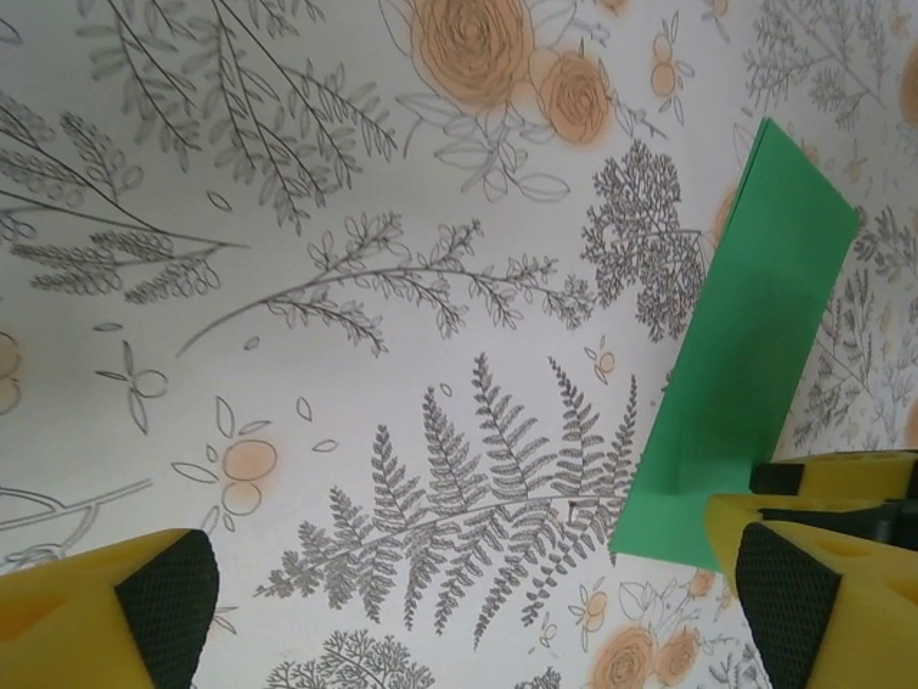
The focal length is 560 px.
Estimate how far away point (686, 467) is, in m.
0.242
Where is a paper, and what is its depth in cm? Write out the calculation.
Location: (753, 359)
Edges: (671, 560), (813, 166)
Apparent size = sqrt((813 - 671)^2 + (560 - 166)^2) = 419 px
Actual size ≈ 19.2 cm
Depth = focal length * actual size / apparent size = 560 * 19.2 / 419 = 25.7 cm
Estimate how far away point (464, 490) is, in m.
0.178
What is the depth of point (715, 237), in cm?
22.6
